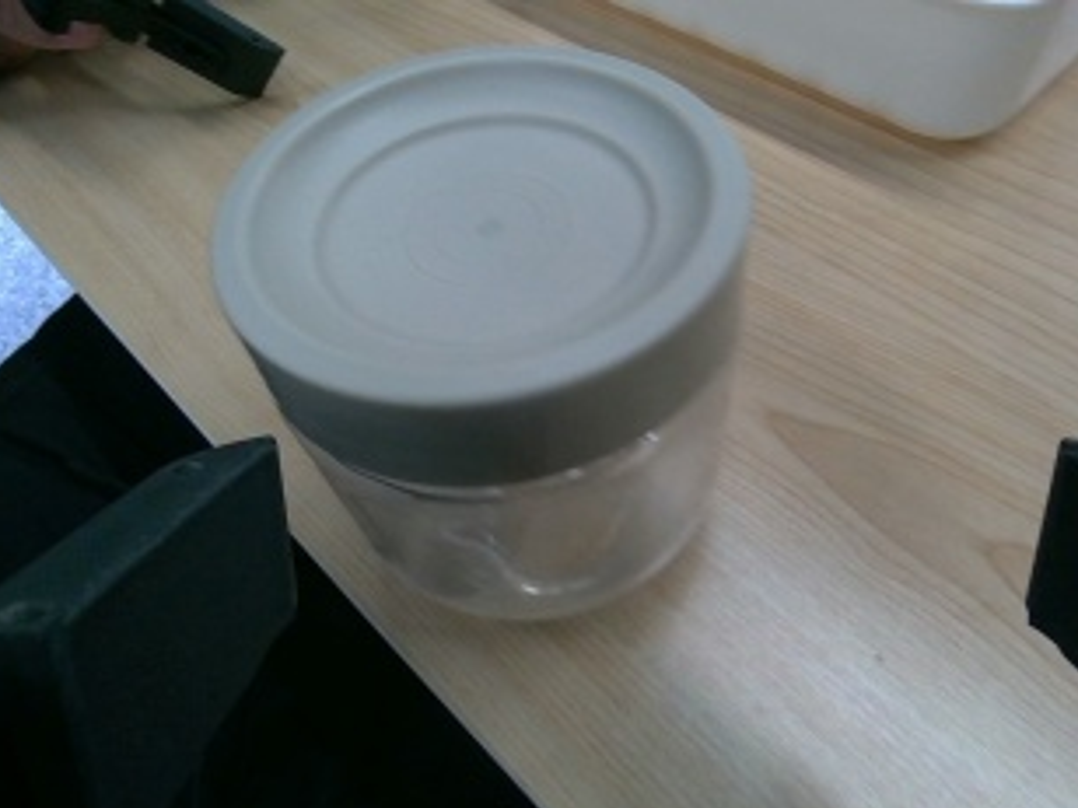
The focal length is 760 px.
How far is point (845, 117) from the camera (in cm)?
25.8
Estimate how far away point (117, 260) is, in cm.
23.7
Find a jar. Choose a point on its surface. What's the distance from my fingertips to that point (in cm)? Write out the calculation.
Where the fingertips would meet: at (650, 463), depth ~ 11.2 cm
Jar: at (488, 334), depth ~ 10.4 cm
Forward = object depth - fingertip depth = 10.4 - 11.2 = -0.8 cm
Right of the fingertips ~ -2.3 cm
Down from the fingertips ~ -1.8 cm
Distance = sqrt(forward**2 + right**2 + down**2) = sqrt((-0.8)**2 + (-2.3)**2 + (-1.8)**2) = 3.0 cm
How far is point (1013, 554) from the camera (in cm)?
16.5
